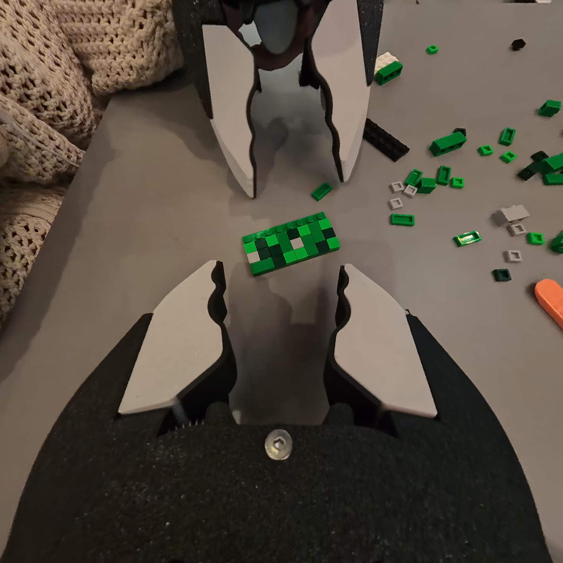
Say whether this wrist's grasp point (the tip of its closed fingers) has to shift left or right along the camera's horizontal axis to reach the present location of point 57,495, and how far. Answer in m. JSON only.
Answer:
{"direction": "left", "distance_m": 0.043}

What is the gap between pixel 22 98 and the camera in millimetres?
177

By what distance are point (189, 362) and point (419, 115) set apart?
0.267m

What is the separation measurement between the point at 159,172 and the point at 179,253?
8.2 cm

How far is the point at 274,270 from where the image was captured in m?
0.168

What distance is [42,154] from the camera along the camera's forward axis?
18.3cm

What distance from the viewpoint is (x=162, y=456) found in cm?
4.7

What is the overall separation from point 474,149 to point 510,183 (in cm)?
3.9

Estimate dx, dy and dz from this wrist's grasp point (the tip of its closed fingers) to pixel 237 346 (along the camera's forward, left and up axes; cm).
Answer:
(0.9, 2.8, -5.1)

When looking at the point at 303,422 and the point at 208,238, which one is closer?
the point at 303,422

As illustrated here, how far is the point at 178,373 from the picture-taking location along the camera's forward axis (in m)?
0.068

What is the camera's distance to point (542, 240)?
162 mm

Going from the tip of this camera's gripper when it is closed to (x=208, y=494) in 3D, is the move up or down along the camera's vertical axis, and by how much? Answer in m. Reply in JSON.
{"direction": "down", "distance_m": 0.048}

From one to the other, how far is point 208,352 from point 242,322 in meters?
0.084

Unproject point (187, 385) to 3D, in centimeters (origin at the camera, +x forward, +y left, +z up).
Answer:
(6.4, 2.6, -2.8)

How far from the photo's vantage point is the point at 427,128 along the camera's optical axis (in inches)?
8.04

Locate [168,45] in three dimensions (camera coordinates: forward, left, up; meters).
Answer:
(0.208, 0.099, 0.208)

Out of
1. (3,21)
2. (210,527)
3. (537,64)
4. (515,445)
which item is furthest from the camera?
(537,64)

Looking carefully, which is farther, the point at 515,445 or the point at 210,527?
the point at 515,445

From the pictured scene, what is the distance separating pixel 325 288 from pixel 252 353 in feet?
0.214

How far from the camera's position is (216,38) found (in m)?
0.126

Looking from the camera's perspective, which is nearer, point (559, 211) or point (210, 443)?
point (210, 443)

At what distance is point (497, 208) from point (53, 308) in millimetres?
329

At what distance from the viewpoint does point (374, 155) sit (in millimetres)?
197

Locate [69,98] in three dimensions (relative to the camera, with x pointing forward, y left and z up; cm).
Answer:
(20.3, 18.2, 15.7)

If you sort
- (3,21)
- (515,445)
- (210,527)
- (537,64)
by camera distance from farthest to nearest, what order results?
(537,64)
(3,21)
(515,445)
(210,527)

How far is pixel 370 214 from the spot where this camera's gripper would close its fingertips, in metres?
0.087
